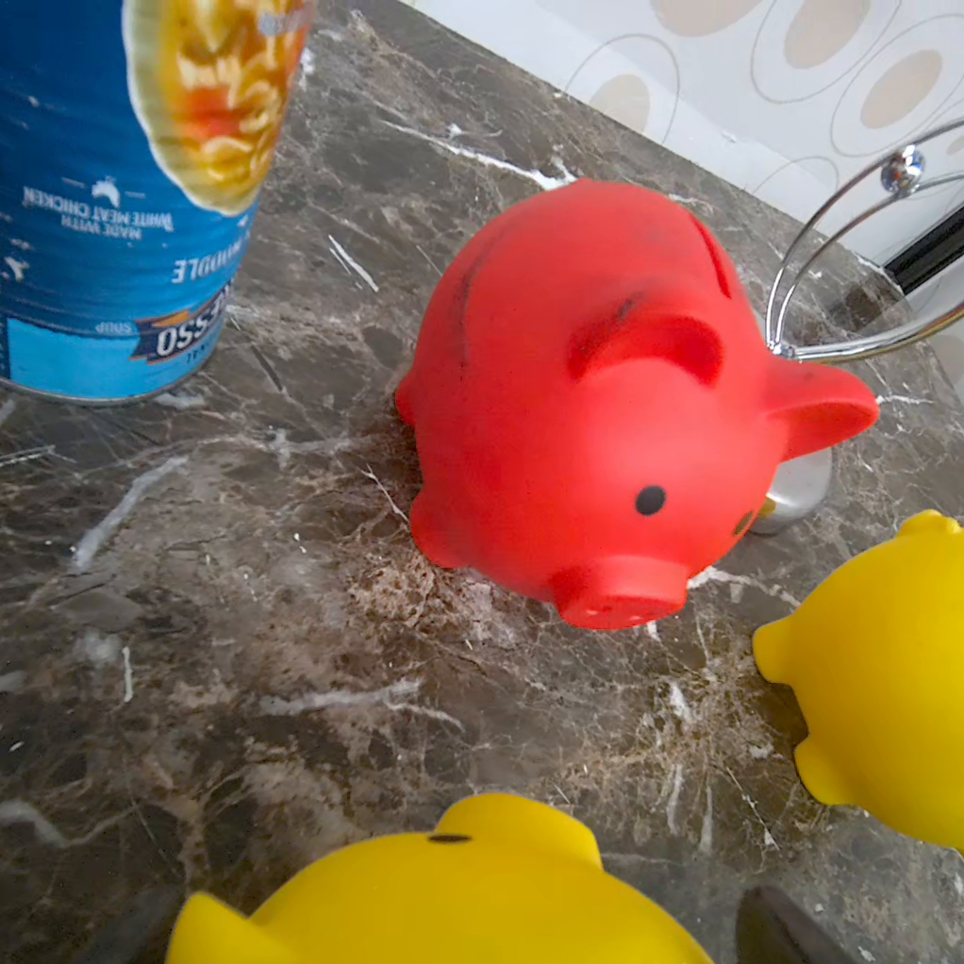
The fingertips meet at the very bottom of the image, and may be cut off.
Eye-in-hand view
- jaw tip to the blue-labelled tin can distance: 14 cm
